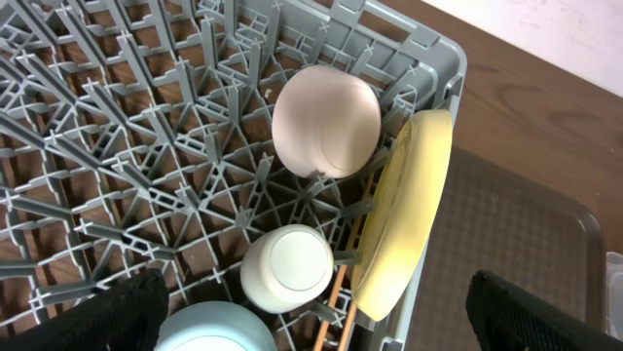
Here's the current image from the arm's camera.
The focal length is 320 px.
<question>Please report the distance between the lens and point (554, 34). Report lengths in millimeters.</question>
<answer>496 millimeters.</answer>
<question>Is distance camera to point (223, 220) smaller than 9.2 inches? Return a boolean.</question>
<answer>False</answer>
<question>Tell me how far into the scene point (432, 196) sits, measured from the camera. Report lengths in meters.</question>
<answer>0.194 meters.</answer>
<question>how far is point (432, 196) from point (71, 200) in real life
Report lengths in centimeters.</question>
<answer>34.3 centimeters.</answer>
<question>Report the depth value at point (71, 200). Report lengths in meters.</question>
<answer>0.318 meters.</answer>
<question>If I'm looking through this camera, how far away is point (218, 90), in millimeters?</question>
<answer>367 millimeters.</answer>
